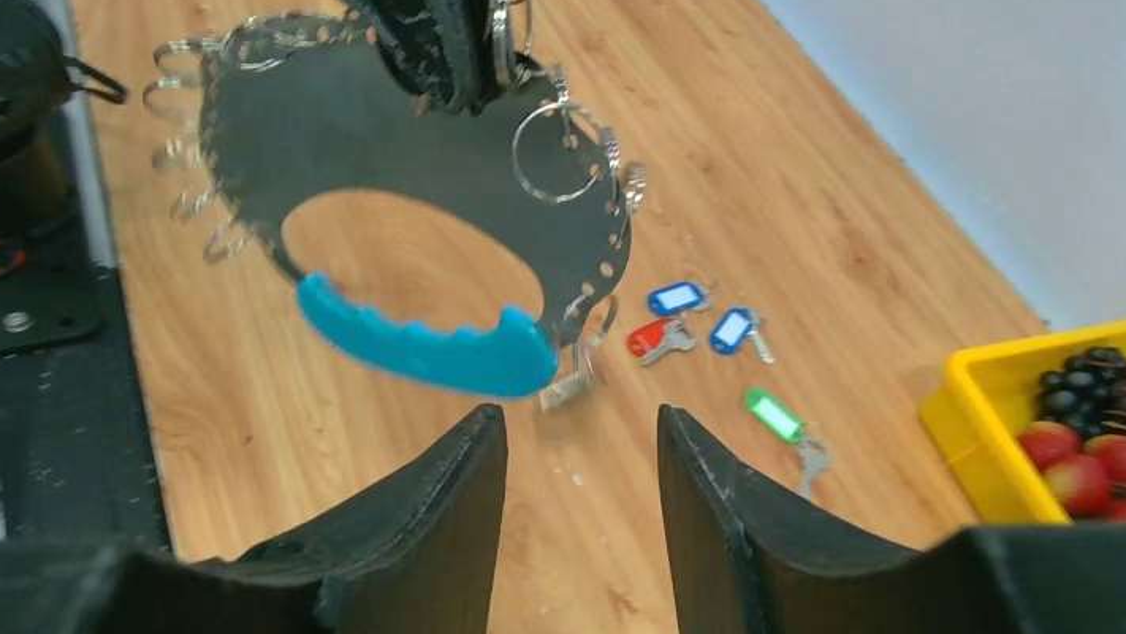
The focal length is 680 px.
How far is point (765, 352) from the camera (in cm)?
51.0
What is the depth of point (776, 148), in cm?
66.7
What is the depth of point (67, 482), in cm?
33.3
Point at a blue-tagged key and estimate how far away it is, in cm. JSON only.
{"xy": [681, 297], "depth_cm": 51.5}
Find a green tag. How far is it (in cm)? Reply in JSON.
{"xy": [765, 408], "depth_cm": 47.7}
